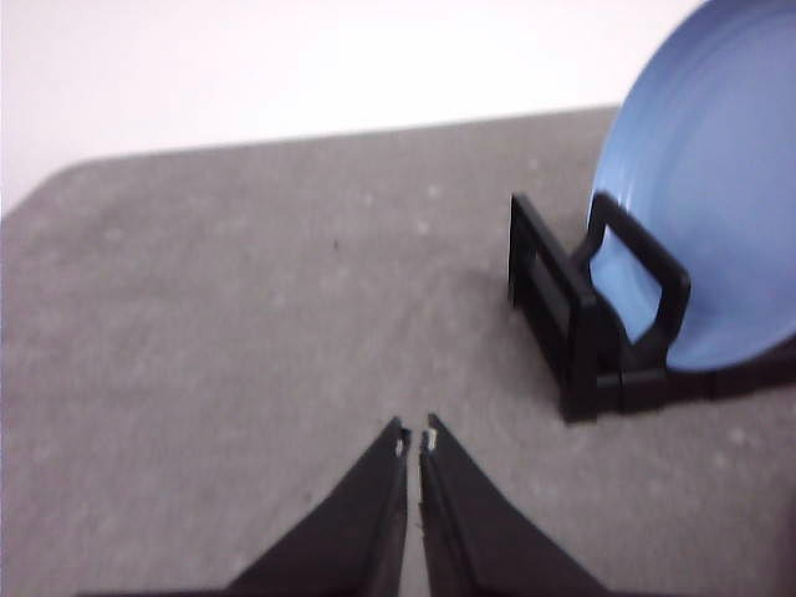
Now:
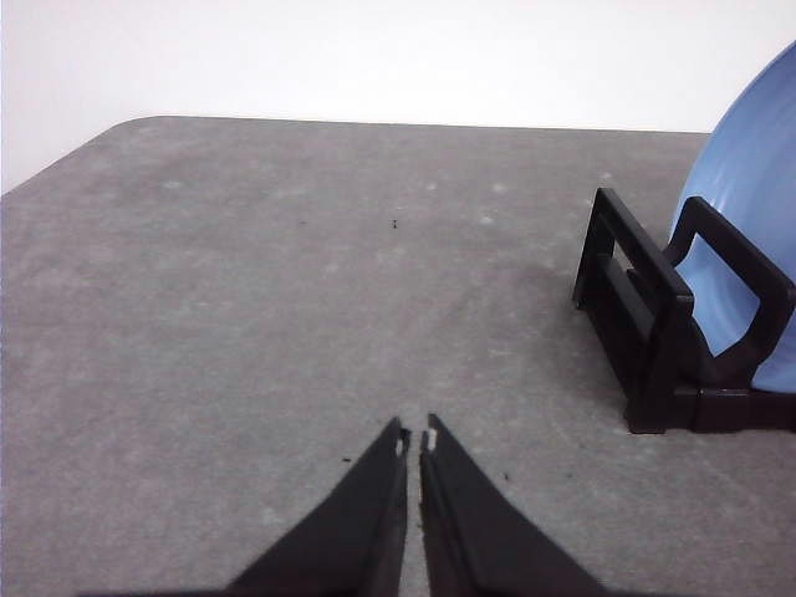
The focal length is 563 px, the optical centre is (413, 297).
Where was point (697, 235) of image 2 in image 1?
[607, 227]
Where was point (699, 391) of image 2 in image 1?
[621, 378]
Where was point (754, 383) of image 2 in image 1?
[667, 363]
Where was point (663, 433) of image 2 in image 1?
[595, 421]
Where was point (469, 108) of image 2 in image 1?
[398, 110]
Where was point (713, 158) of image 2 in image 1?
[617, 149]
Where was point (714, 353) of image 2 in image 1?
[632, 341]
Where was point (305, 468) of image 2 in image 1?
[270, 510]
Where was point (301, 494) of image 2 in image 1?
[268, 536]
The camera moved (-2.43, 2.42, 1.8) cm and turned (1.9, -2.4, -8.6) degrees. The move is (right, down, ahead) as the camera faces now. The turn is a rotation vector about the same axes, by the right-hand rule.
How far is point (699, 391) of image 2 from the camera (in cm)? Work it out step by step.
Match in image 1: (621, 378)
Lens distortion: small
Corrected for the turn = (621, 378) rotated by (-1.9, 2.4, 8.6) degrees = (633, 431)
Shift in x = 633 - 699 = -66 px
Pixels from centre = 633 - 413 = 220 px
Depth = (focal length × move right - pixels from centre × move ahead) / shift = (563 × (-2.43) - 220 × 1.8) / (-66) = (-1368.09 - 396) / (-66) = -1764.09 / (-66) = 26.7 cm
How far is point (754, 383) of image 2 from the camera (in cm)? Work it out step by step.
Match in image 1: (667, 363)
Lens distortion: small
Corrected for the turn = (667, 363) rotated by (-1.9, 2.4, 8.6) degrees = (683, 424)
Shift in x = 683 - 754 = -71 px
Pixels from centre = 683 - 413 = 270 px
Depth = (focal length × move right - pixels from centre × move ahead) / shift = (563 × (-2.43) - 270 × 1.8) / (-71) = (-1368.09 - 486) / (-71) = -1854.09 / (-71) = 26.1 cm
